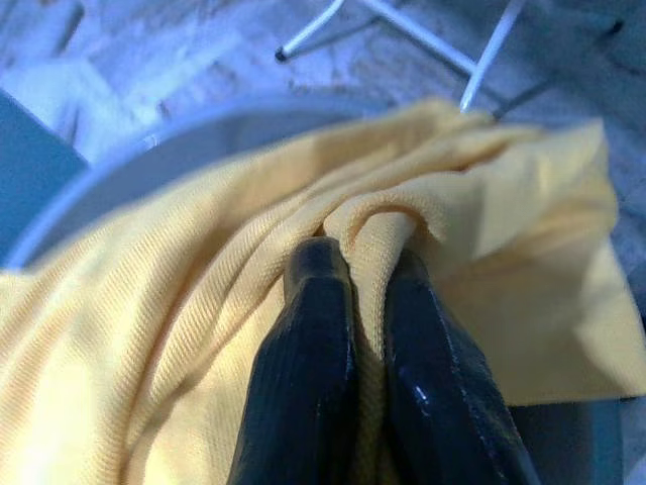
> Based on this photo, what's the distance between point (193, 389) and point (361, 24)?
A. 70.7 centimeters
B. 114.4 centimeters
B
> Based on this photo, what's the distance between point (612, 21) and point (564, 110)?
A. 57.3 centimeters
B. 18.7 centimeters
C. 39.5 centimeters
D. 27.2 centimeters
D
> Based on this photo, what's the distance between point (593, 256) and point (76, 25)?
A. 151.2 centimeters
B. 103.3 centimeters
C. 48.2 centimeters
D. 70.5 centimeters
A
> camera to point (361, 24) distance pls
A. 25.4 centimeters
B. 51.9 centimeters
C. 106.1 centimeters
C
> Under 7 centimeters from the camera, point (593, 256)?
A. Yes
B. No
B
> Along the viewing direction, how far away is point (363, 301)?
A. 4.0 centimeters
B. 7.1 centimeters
B
